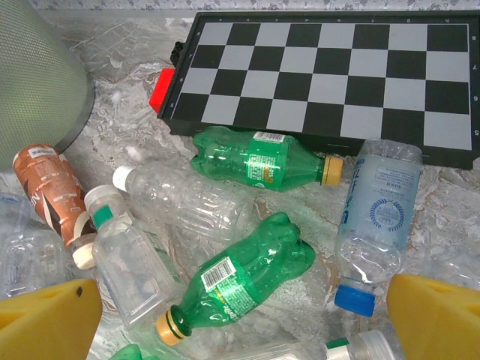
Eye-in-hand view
If this image were displayed normally, would the part of the black-and-white checkerboard near (346, 79) show up on the right or left half?
right
Suppose the image is cut down the middle and the two halves trade places. Would the part of the black-and-white checkerboard near (346, 79) then sit in the right-hand half?
no
Which side of the green bottle near (241, 277), left or right in the camera view, faces away from the orange cap near (334, 164)?
left
To look directly at the blue cap near (352, 299), should a person facing the camera head-on turn right or left?
left
